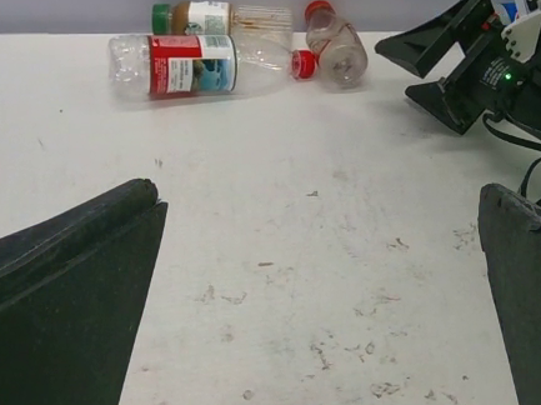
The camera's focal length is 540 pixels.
The bottle near [332, 39] has a width of 5.7 centimetres.
The red cap near [304, 60] sits 64.1 centimetres from the camera.
